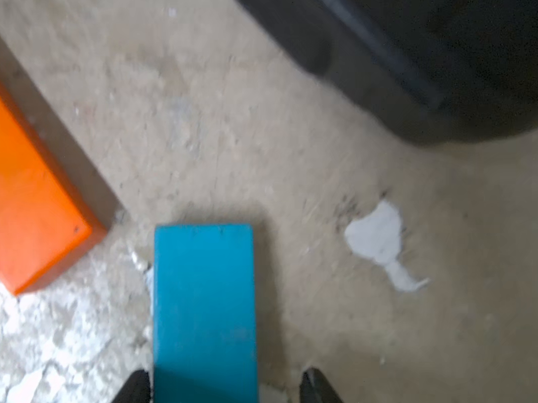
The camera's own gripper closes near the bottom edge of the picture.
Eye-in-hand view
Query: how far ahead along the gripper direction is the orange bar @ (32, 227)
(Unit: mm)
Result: 22 millimeters
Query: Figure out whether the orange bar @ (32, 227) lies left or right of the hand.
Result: Left
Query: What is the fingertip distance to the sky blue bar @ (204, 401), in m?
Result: 0.006 meters
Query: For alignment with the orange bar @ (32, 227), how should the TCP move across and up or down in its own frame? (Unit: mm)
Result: 56 millimeters left / 36 millimeters up
